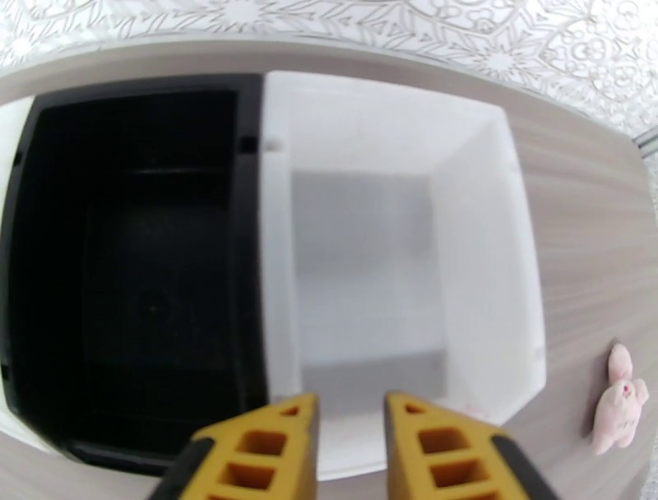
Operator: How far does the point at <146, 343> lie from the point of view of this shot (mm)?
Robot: Around 155mm.
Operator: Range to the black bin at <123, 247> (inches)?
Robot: Around 6.4in.
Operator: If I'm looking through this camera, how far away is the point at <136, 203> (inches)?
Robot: Around 6.7in.
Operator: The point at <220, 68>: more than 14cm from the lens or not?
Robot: Yes.
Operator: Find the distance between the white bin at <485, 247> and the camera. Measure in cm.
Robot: Around 16.5cm.
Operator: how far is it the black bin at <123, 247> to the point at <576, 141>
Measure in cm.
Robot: Around 41.6cm.
